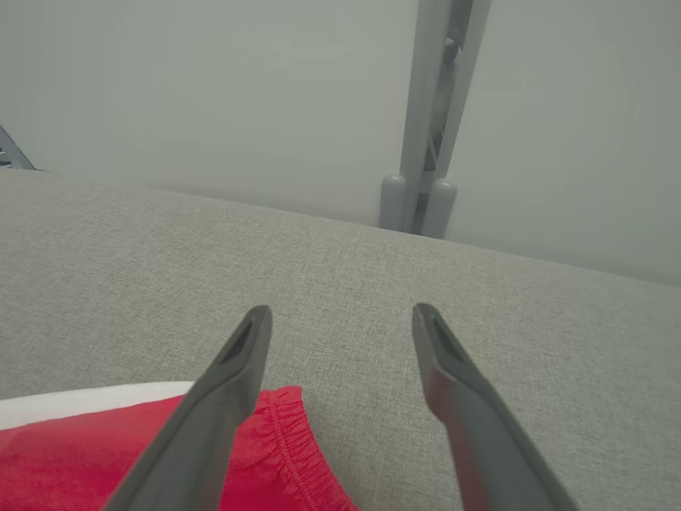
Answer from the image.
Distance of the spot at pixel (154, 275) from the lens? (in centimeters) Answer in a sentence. From the viewpoint of this photo, the spot at pixel (154, 275) is 26.7 centimeters away.
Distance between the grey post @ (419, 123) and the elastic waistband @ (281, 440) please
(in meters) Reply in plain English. Straight-line distance, the grey post @ (419, 123) to the elastic waistband @ (281, 440): 0.444 meters.
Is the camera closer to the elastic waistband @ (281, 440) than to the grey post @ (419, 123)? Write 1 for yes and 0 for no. 1
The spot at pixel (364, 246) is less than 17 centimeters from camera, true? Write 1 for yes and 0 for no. 0
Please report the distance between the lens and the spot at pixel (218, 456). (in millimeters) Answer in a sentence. From the viewpoint of this photo, the spot at pixel (218, 456) is 67 millimeters away.
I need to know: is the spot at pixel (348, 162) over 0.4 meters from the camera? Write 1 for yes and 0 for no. 1
